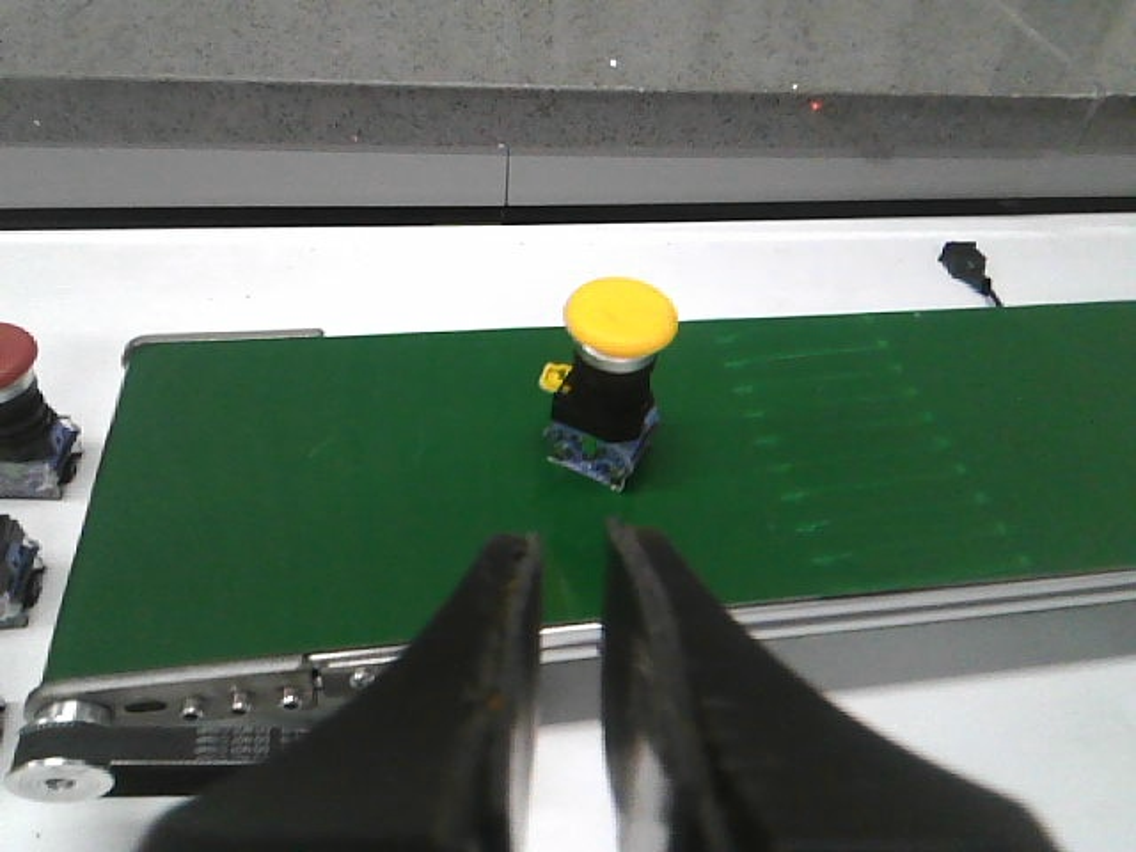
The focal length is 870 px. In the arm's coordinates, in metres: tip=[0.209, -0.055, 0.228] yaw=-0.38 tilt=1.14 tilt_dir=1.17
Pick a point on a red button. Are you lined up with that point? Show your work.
Red button: at (18, 345)
Spot straight below the gripper: below the picture
Gap right in the picture ≈ -0.206 m
Gap up in the picture ≈ 0.199 m
Picture right, in the arm's axes = (cos(yaw), sin(yaw)) = (cos(-0.38), sin(-0.38)) = (0.929, -0.371)
Picture up, in the arm's axes = (-sin(yaw), cos(yaw)) = (0.371, 0.929)
Move = gap right · picture right + gap up · picture up = -0.206 · (0.929, -0.371) + 0.199 · (0.371, 0.929) = (-0.118, 0.261) m
Target = tip + move = (0.209, -0.055) + (-0.118, 0.261) = (0.091, 0.206) m
Distance to move = √((-0.118)² + 0.261²) = 0.286 m
Lined up (within 0.02 m)? 0.286 ≥ 0.02, so no
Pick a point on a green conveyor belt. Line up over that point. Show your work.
Green conveyor belt: at (297, 492)
Spot straight below the gripper: below the picture
Gap right in the picture ≈ -0.086 m
Gap up in the picture ≈ 0.139 m
Picture right, in the arm's axes = (cos(yaw), sin(yaw)) = (cos(-0.38), sin(-0.38)) = (0.929, -0.371)
Picture up, in the arm's axes = (-sin(yaw), cos(yaw)) = (0.371, 0.929)
Move = gap right · picture right + gap up · picture up = -0.086 · (0.929, -0.371) + 0.139 · (0.371, 0.929) = (-0.028, 0.161) m
Target = tip + move = (0.209, -0.055) + (-0.028, 0.161) = (0.181, 0.106) m
Distance to move = √((-0.028)² + 0.161²) = 0.163 m
Lined up before the move (within 0.02 m)? 0.163 ≥ 0.02, so no
